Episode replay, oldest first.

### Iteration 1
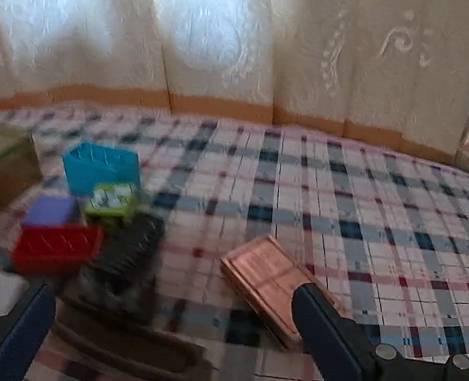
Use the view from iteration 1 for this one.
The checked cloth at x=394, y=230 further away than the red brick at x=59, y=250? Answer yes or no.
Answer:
yes

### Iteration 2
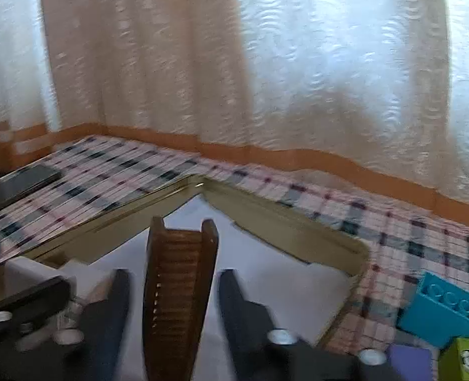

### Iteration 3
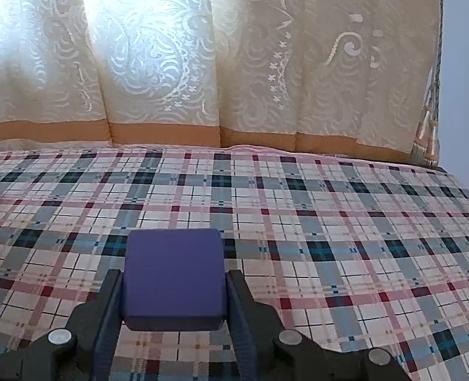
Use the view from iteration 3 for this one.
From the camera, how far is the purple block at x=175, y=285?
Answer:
10.7 centimeters
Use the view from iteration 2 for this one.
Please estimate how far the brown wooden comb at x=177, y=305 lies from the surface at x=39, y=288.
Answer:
6.9 centimeters
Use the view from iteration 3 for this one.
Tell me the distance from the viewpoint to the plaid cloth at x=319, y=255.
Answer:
24.5 centimeters
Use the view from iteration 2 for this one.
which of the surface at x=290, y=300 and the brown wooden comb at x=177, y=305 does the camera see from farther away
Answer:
the surface at x=290, y=300
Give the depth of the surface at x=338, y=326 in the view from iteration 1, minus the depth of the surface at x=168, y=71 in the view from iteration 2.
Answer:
-36.8 centimeters
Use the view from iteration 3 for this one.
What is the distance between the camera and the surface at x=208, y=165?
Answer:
35.8 centimeters
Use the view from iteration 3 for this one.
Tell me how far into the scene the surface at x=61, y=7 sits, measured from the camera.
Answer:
26.5 centimeters
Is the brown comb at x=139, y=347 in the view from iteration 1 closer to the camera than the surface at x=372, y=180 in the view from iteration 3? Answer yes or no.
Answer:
yes
